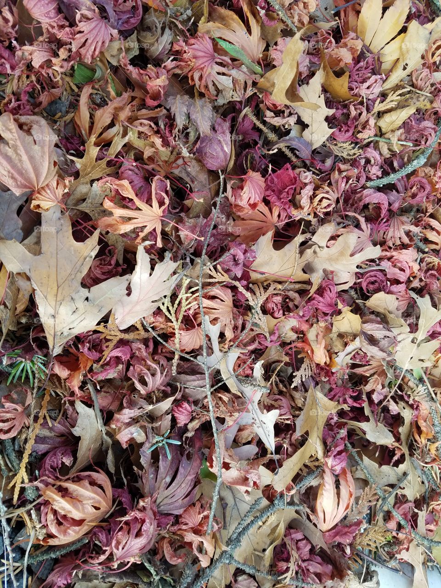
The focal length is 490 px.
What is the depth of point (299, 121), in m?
0.474
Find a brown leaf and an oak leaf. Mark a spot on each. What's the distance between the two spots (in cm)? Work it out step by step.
Brown leaf: pixel (314, 436), depth ≈ 47.5 cm
Oak leaf: pixel (243, 389), depth ≈ 45.5 cm
Gap across the image ≈ 8.6 cm
Depth gap = 47.5 - 45.5 = 2.0 cm
Total distance = sqrt(gap across the image^2 + depth gap^2) = sqrt(8.6^2 + 2.0^2) = 8.8 cm
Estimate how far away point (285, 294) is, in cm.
47.1
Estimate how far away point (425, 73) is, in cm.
50.6
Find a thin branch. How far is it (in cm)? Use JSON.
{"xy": [205, 357], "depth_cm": 41.4}
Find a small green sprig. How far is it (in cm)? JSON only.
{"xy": [26, 368], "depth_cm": 40.0}
